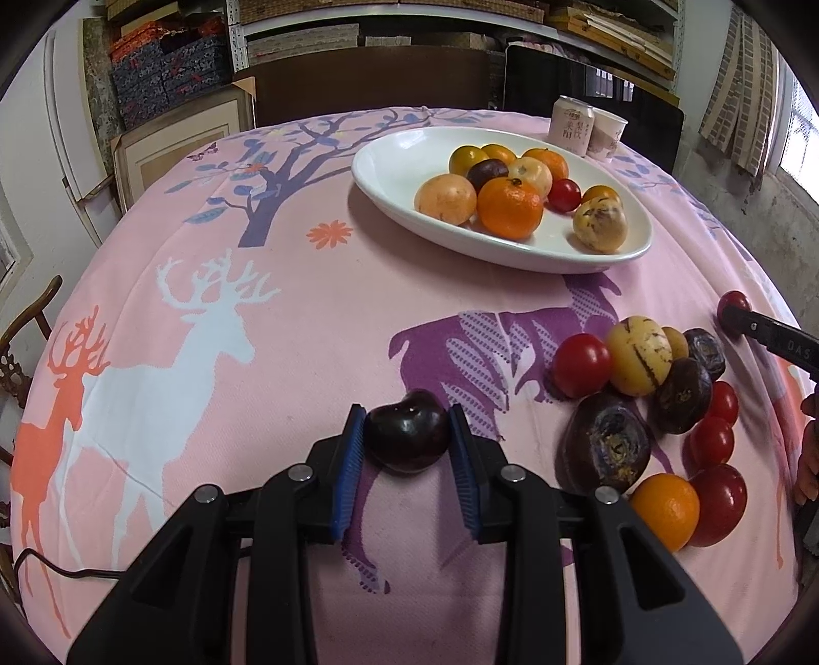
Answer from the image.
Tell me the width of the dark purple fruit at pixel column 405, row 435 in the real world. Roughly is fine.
32 mm

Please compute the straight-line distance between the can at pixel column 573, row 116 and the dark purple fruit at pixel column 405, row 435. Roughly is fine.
472 mm

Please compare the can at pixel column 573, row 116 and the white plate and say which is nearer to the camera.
the white plate

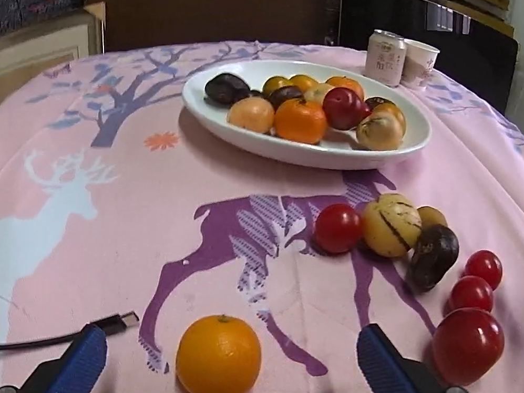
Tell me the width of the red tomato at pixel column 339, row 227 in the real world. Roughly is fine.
31 mm

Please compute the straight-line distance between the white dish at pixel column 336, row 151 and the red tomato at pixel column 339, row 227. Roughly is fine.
60 mm

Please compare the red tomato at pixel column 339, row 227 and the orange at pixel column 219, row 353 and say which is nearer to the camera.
the orange

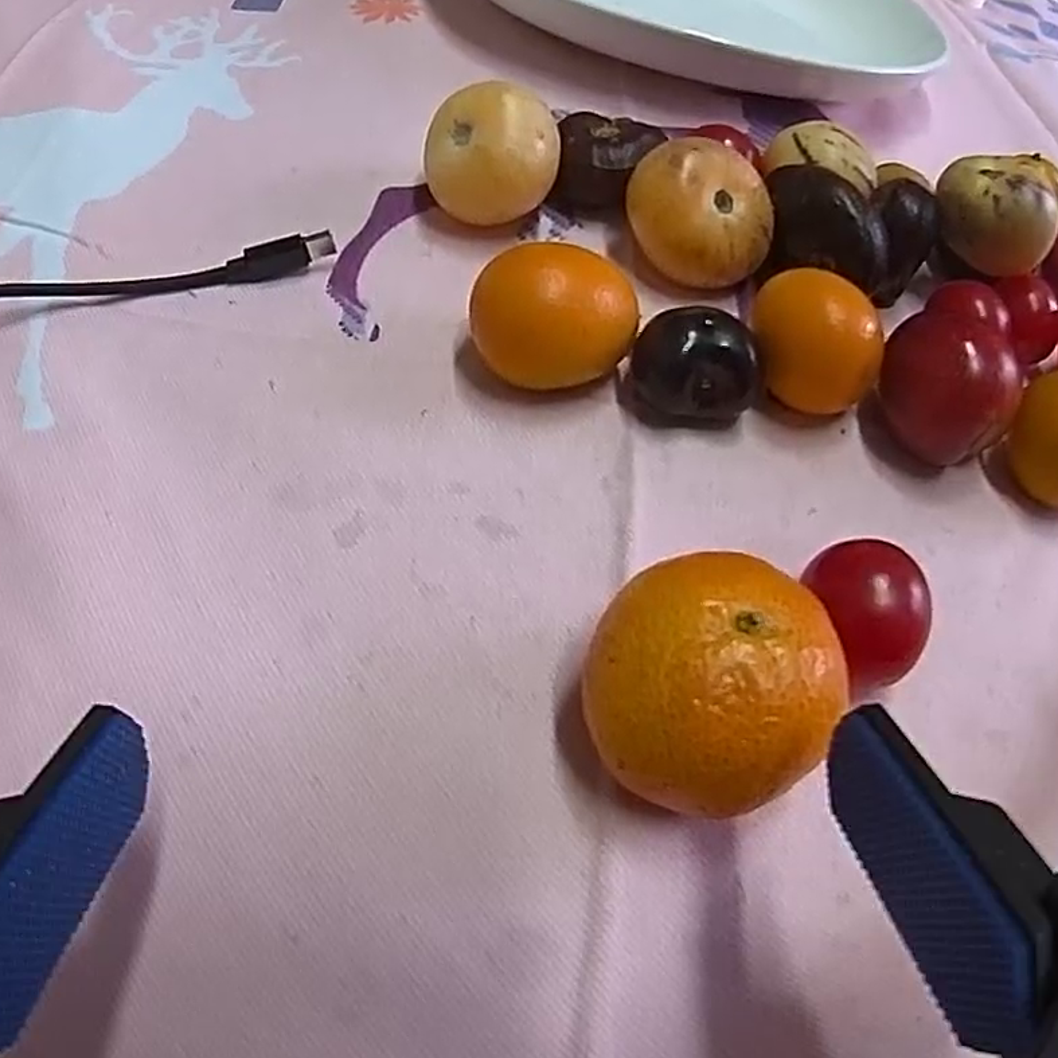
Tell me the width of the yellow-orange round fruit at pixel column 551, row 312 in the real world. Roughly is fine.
40 mm

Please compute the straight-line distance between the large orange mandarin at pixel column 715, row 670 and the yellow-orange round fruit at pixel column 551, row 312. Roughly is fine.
93 mm

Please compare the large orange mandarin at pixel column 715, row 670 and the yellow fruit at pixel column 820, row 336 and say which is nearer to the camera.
the large orange mandarin

